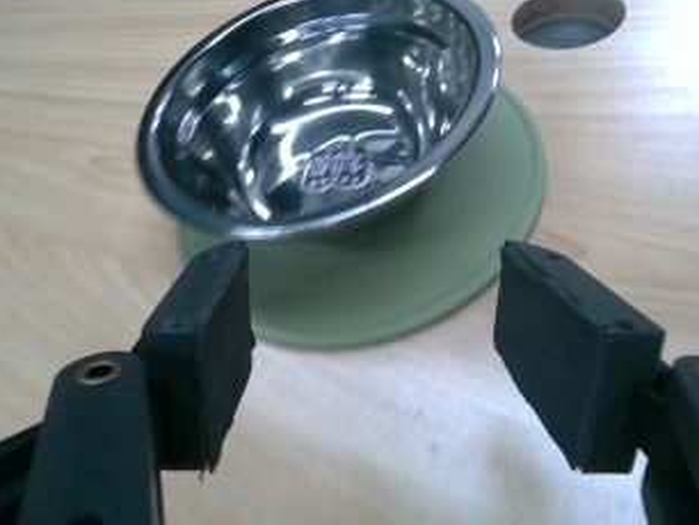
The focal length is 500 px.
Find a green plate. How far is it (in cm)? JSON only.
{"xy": [357, 288], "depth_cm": 18.3}
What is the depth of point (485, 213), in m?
0.185
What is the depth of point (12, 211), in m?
0.276
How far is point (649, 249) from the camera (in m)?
0.164
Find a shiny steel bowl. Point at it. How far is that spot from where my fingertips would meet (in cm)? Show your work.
Where the fingertips would meet: pixel (369, 279), depth ≈ 11.2 cm
Shiny steel bowl: pixel (325, 99), depth ≈ 23.0 cm
Ahead = object depth − fingertip depth = 23.0 − 11.2 = 11.8 cm
Right of the fingertips ≈ -1.1 cm
Down from the fingertips ≈ -7.7 cm
Distance = √(ahead² + right² + down²) = √(11.8² + (-1.1)² + (-7.7)²) = 14.1 cm
